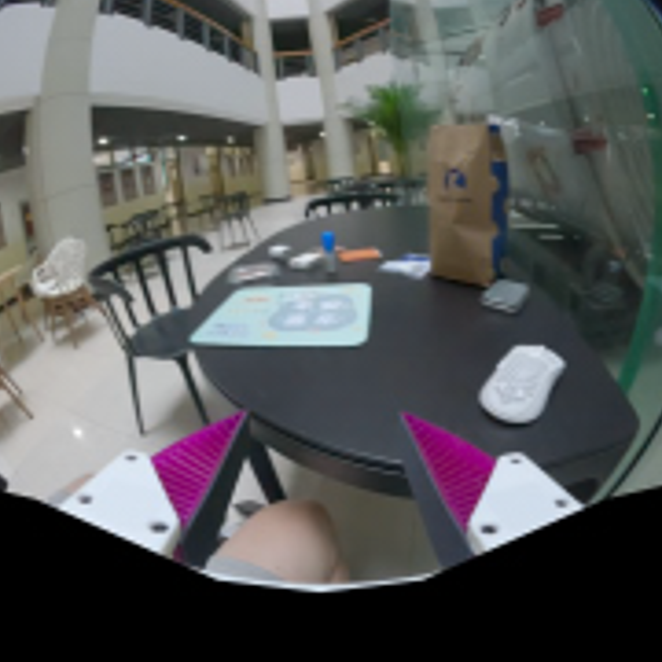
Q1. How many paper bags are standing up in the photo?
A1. There is one paper bag standing up.

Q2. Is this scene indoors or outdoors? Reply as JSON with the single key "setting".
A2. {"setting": "indoors"}

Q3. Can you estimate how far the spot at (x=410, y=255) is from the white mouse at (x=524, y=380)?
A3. 0.511 metres

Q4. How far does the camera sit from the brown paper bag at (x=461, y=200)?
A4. 0.476 metres

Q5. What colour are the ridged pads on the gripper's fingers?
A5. The ridged pads are magenta.

